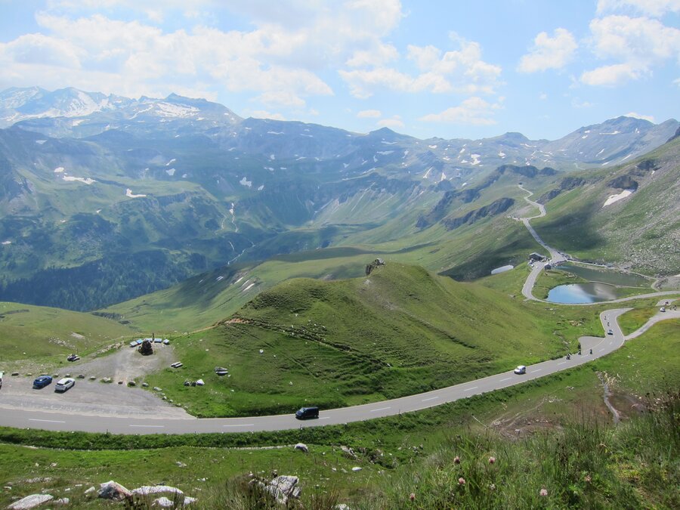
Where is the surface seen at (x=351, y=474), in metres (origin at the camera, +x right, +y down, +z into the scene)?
(1.12, 20.91, 38.88)

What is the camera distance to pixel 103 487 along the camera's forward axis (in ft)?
78.6

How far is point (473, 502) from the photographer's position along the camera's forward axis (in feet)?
34.4

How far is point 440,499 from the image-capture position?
433 inches

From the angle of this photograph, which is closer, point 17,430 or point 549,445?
point 549,445

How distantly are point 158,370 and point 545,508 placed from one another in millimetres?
58580

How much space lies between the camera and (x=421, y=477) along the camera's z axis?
12930 mm

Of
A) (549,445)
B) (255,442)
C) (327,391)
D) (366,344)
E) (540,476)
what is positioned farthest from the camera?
(366,344)

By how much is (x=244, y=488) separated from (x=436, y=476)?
5.67 metres

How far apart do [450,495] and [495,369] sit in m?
69.0

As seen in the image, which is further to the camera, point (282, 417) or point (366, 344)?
point (366, 344)

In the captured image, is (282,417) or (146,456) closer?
(146,456)

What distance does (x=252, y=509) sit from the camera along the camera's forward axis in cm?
1040

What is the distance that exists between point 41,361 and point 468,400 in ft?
210

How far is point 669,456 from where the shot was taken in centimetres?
1138

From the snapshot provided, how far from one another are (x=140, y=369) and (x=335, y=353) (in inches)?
1138

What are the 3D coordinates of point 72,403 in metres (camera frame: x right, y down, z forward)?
(-31.63, 17.54, 48.25)

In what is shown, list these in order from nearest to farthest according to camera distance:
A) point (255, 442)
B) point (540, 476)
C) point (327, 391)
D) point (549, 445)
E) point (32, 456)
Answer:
point (540, 476), point (549, 445), point (32, 456), point (255, 442), point (327, 391)

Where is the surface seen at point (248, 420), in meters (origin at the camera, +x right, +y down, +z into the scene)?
(-11.37, 20.50, 50.47)

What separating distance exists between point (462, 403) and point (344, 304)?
2878cm

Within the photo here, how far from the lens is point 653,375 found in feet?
232

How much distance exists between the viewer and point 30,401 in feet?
156

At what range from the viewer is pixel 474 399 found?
61.7m
